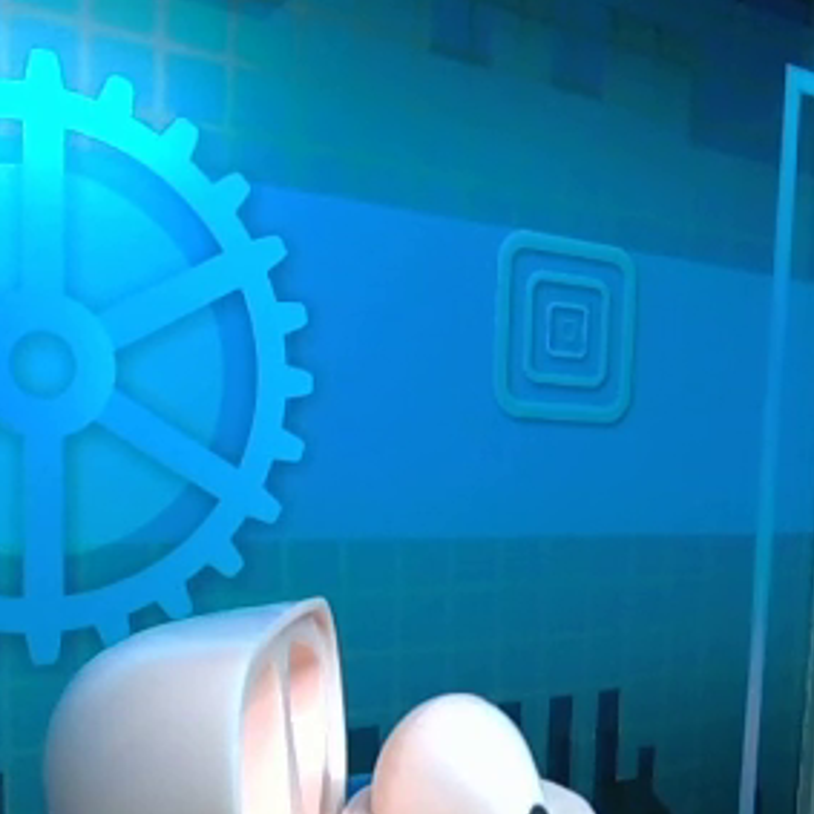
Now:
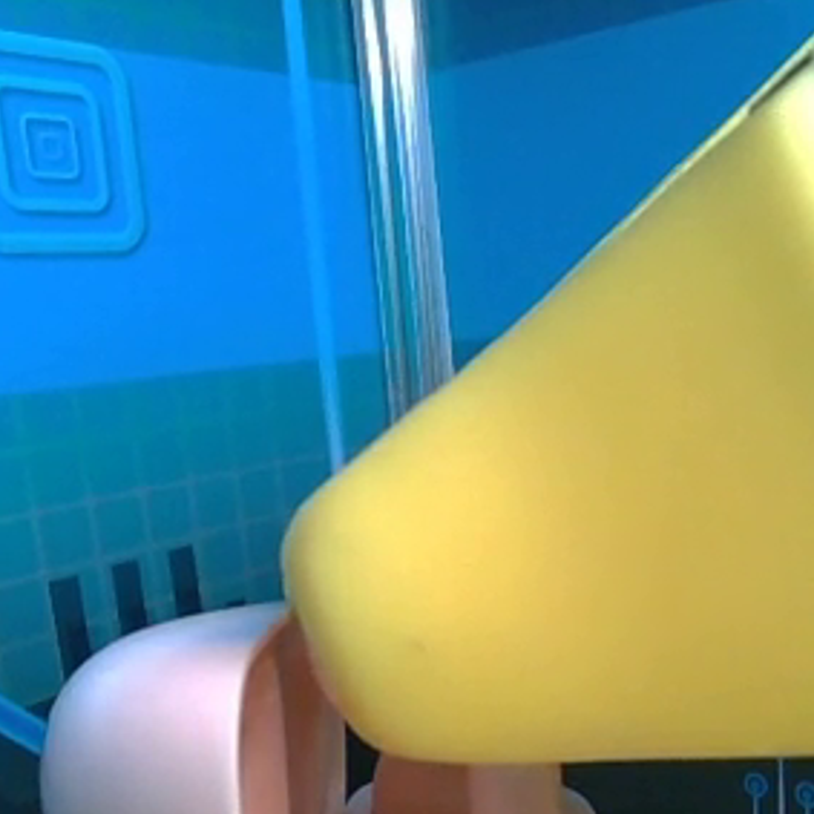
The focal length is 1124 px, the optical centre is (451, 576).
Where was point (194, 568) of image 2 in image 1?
[617, 710]
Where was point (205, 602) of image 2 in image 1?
[622, 744]
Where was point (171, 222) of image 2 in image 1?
[651, 400]
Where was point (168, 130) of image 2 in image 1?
[662, 320]
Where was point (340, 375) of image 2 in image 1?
[774, 550]
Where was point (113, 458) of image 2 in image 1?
[568, 602]
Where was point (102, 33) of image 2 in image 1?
[623, 236]
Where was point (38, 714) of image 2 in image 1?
out of view
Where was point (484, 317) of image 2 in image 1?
out of view
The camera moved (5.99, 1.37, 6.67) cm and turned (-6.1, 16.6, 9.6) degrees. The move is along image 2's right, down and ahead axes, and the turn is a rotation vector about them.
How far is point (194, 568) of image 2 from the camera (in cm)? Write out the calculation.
In image 1: (617, 710)
Lens distortion: small
Without the rotation = (617, 710) rotated by (6.1, -16.6, -9.6) degrees = (300, 587)
Parallax in x = 300 - 194 = 106 px
Pixels from centre = 300 - 451 = -151 px
Depth = (focal length * move right - pixels from centre * move ahead) / parallax = (1124 * 5.99 - (-151) * 6.67) / 106 = (6732.76 - (-1007.17)) / 106 = 7739.93 / 106 = 73.0 cm
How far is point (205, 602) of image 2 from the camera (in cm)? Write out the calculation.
In image 1: (622, 744)
Lens distortion: small
Without the rotation = (622, 744) rotated by (6.1, -16.6, -9.6) degrees = (311, 619)
Parallax in x = 311 - 205 = 106 px
Pixels from centre = 311 - 451 = -140 px
Depth = (focal length * move right - pixels from centre * move ahead) / parallax = (1124 * 5.99 - (-140) * 6.67) / 106 = (6732.76 - (-933.8)) / 106 = 7666.56 / 106 = 72.3 cm
